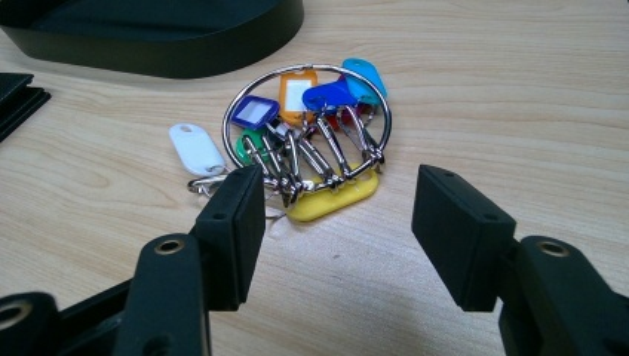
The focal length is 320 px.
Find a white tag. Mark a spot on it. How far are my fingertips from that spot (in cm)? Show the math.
Where the fingertips would meet: pixel (339, 196), depth ≈ 11.2 cm
White tag: pixel (196, 149), depth ≈ 17.5 cm
Forward = object depth - fingertip depth = 17.5 - 11.2 = 6.3 cm
Right of the fingertips ≈ -7.2 cm
Down from the fingertips ≈ -2.2 cm
Distance = sqrt(forward^2 + right^2 + down^2) = sqrt(6.3^2 + (-7.2)^2 + (-2.2)^2) = 9.8 cm
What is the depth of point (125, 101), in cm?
22.7
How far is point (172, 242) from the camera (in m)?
0.069
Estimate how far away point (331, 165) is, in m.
0.166
